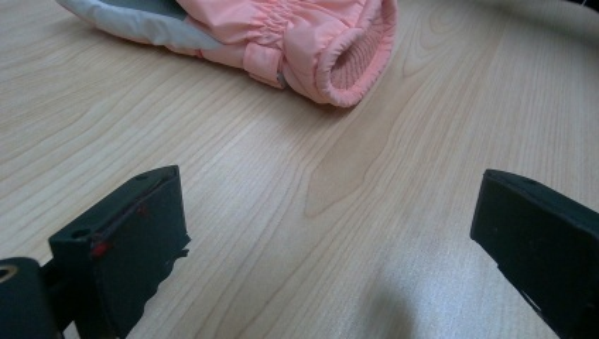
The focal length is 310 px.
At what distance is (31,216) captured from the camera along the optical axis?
4.76 inches

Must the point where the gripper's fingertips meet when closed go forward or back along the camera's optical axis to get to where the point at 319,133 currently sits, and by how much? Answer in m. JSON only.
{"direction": "forward", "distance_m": 0.050}

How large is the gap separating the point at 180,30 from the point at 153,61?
0.029 metres

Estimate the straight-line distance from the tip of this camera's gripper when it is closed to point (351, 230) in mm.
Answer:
26

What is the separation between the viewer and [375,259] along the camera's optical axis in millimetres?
121

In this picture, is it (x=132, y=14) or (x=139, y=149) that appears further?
(x=132, y=14)

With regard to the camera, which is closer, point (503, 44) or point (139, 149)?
point (139, 149)

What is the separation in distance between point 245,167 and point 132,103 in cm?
7.8

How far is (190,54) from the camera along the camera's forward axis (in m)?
0.197

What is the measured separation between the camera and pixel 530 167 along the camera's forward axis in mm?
160

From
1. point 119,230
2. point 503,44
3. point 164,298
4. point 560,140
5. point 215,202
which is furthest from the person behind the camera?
point 503,44

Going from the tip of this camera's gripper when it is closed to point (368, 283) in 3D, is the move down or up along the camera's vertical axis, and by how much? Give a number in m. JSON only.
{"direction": "down", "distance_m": 0.035}

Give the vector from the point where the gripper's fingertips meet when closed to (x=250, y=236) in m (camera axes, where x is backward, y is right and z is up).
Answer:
(-0.009, -0.029, -0.019)

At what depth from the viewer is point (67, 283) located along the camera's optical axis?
5.7 centimetres

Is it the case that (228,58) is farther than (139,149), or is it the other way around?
(228,58)

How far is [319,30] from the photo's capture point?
148 mm

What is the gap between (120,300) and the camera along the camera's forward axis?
0.063 m

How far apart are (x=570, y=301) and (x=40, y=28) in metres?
0.300

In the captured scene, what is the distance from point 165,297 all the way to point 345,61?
0.460 feet

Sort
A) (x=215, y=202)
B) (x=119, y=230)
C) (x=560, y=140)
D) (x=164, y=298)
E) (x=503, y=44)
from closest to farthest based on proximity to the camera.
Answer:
(x=119, y=230), (x=164, y=298), (x=215, y=202), (x=560, y=140), (x=503, y=44)

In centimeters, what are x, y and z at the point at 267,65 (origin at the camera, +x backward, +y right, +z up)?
(-16.7, -1.7, 5.7)

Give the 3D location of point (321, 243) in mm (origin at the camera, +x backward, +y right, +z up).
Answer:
(-124, 9, -30)

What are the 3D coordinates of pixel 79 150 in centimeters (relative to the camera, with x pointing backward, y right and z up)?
(-14.4, -10.4, 0.9)

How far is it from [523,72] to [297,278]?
224mm

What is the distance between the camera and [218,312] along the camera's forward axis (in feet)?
0.342

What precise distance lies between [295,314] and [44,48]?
22.3 centimetres

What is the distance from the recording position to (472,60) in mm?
226
